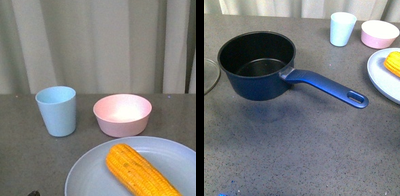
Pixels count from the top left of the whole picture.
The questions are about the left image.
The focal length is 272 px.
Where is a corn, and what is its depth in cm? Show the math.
Position in the image: (147, 182)
Opposite edges: (135, 195), (158, 170)
Size in the image = √((158 - 135)² + (195 - 170)²) = 34 px
Real size ≈ 4.7 cm
Depth = focal length · real size / size in the image = 272 · 4.7 / 34 = 37.6 cm
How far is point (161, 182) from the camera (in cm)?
36.6
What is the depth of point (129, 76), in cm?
67.7
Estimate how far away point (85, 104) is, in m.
0.665
